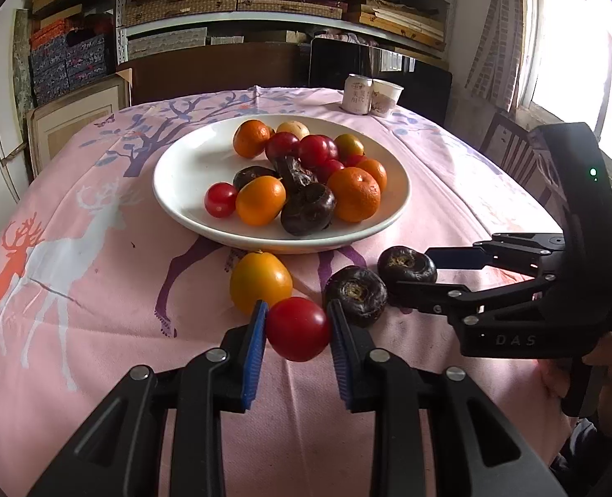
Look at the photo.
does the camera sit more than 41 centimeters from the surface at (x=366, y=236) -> No.
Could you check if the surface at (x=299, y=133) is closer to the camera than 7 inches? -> No.
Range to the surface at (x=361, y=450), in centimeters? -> 10 centimeters.
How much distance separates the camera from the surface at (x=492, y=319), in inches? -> 4 inches.
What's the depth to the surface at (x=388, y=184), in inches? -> 10 inches.
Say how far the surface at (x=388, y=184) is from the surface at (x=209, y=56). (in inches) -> 45 inches.
